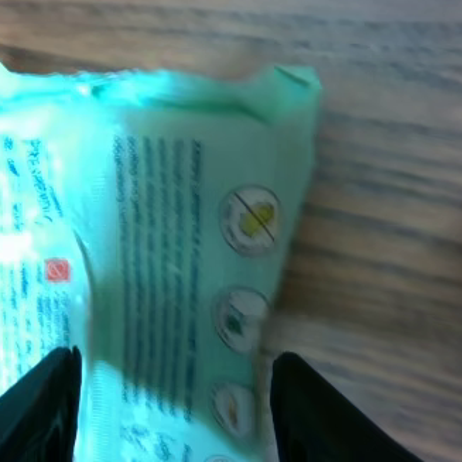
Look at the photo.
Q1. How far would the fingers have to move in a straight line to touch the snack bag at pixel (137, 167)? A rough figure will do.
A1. 4 cm

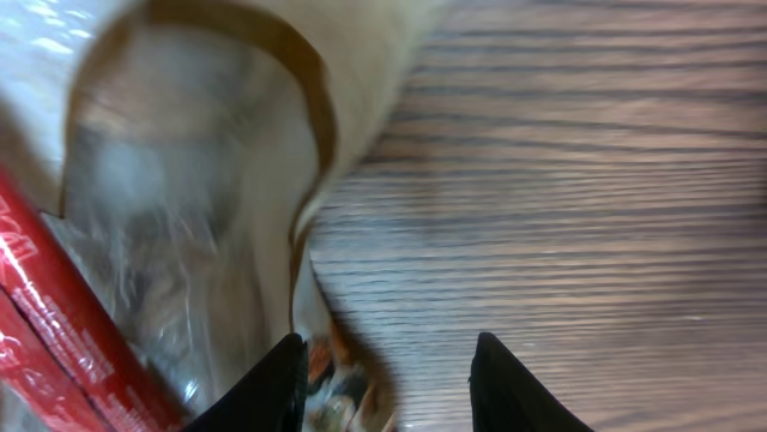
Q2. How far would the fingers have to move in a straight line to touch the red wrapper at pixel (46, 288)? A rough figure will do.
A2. 8 cm

